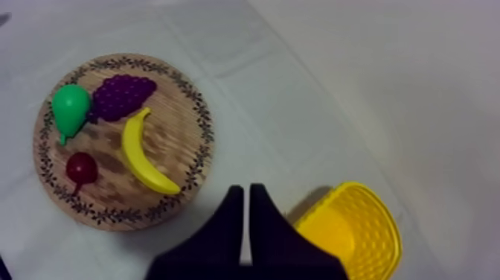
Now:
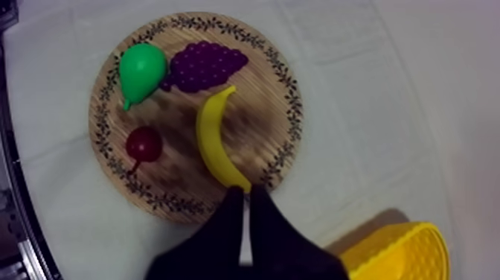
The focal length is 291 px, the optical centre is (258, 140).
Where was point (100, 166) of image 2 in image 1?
[48, 195]
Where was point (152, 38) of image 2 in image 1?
[76, 82]
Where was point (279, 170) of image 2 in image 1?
[200, 170]
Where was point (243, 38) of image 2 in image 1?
[150, 68]
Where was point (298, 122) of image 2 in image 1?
[209, 127]
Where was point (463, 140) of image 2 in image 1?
[373, 108]
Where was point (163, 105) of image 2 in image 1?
[93, 135]
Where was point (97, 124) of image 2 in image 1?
[41, 160]
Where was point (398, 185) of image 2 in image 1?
[321, 164]
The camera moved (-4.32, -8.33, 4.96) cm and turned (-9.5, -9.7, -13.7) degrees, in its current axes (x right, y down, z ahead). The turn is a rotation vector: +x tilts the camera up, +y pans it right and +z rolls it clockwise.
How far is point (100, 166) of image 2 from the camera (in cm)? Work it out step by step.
Match in image 1: (48, 195)
Lens distortion: too large to triangulate
Estimated depth ≈ 35.3 cm
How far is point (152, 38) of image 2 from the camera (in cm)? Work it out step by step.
Match in image 1: (76, 82)
Lens distortion: too large to triangulate
Estimated depth ≈ 38.5 cm
